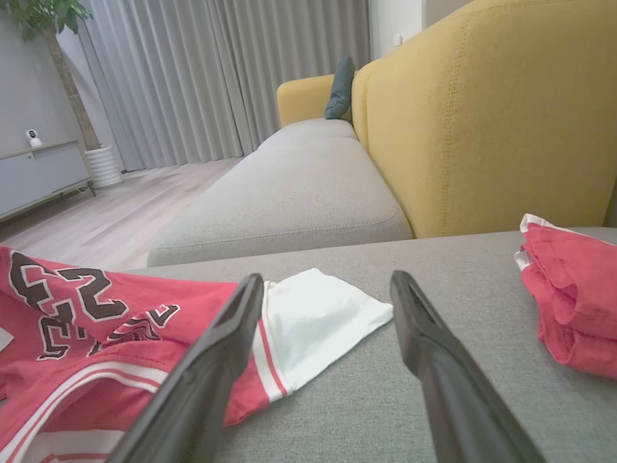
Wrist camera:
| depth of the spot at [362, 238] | 60.7 cm |
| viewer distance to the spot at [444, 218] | 54.6 cm |
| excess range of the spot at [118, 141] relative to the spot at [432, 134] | 341.0 cm |
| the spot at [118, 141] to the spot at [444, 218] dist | 432.9 cm |
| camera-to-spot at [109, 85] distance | 367.5 cm |
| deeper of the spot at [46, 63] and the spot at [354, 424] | the spot at [46, 63] |
